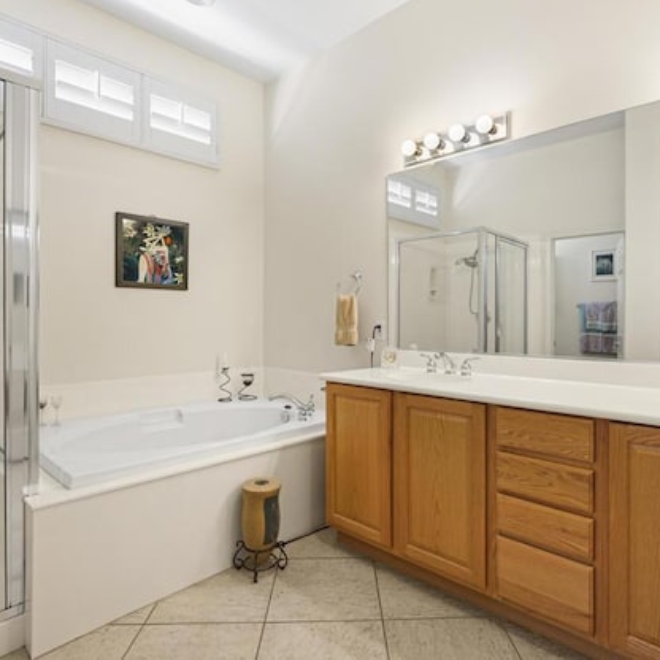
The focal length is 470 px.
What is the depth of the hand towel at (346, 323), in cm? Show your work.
Opposite edges: (346, 294), (346, 346)
Actual size ≈ 33.2 cm
Size in the image = 346 − 294 = 52 px
Distance = focal length × actual size / size in the image = 470 × 33.2 / 52 = 300.1 cm
